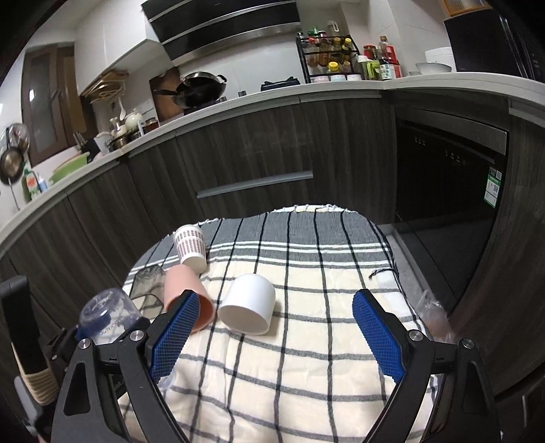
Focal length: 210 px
Query: If you're looking at the white cup located at [248, 305] in the image and want to look at the dishwasher next, which way do you shift your gaze, right or left?
Result: right
Query: To move the dishwasher toward the middle of the image, do I slide it left or right?
Result: left
Query: For an observer way out past the white cup located at [248, 305] and the dishwasher, facing the camera, which would be the background object, the dishwasher or the white cup located at [248, 305]?
Result: the white cup
